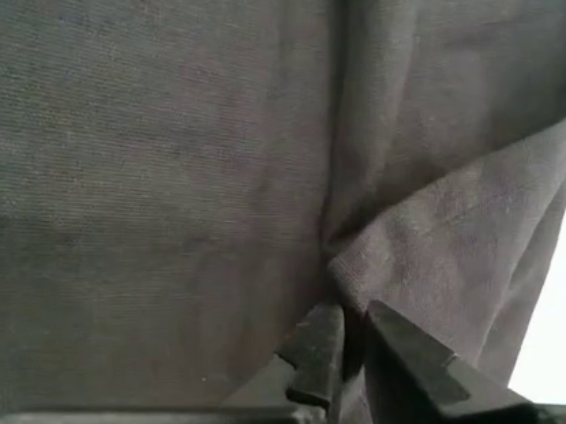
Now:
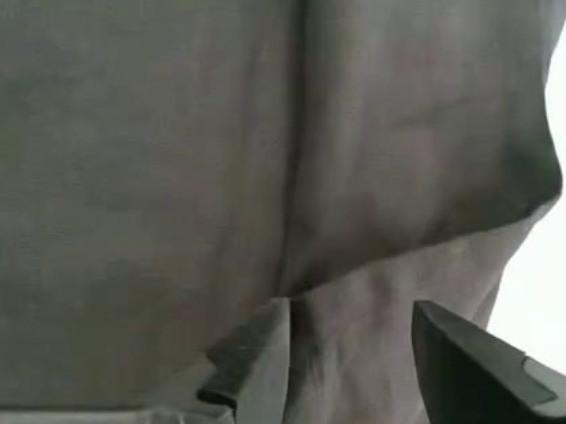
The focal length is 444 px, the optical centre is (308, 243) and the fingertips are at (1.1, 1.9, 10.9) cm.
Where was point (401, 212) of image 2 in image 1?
[453, 140]
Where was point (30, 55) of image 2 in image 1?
out of view
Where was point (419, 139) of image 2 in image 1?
[475, 61]
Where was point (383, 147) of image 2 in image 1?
[433, 70]
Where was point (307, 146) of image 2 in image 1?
[356, 62]
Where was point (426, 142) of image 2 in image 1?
[482, 65]
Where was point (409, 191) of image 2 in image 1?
[461, 118]
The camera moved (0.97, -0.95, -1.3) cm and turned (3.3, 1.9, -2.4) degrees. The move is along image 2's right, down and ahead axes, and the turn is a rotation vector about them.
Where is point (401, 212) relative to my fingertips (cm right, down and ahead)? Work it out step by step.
Same point in image 1: (453, 140)
Lens distortion: small
With the camera's turn undone = (453, 140) rotated by (-3.3, -1.9, 2.4) degrees = (439, 173)
Shift in y = 173 - 212 = -39 px
Pixels from centre = 173 - 243 = -70 px
Depth = (focal length * move down - pixels from centre * move ahead) / shift = (444 * (-0.95) - (-70) * (-1.3)) / (-39) = (-421.8 - 91) / (-39) = -512.8 / (-39) = 13.1 cm
Right of the camera = (x - centre x) * depth / focal length = (401 - 308) * 13.1 / 444 = 2.7 cm
Down from the camera = (y - centre y) * depth / focal length = (212 - 243) * 13.1 / 444 = -0.9 cm
Offset = (right, down, depth) - fingertips = (2.7, -0.9, 13.1) - (1.1, 1.9, 10.9) = (1.6, -2.8, 2.2) cm
Between the fingers? no
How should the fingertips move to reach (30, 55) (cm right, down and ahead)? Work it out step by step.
Same point in image 1: out of view, so can't triangulate
Depth: about 9.1 cm
Right of the camera = (x - centre x) * depth / focal length = (30 - 308) * 9.1 / 444 = -5.7 cm
Down from the camera = (y - centre y) * depth / focal length = (55 - 243) * 9.1 / 444 = -3.9 cm
Offset = (right, down, depth) - fingertips = (-5.7, -3.9, 9.1) - (1.1, 1.9, 10.9) = (-6.8, -5.8, -1.8) cm
Between the fingers? no
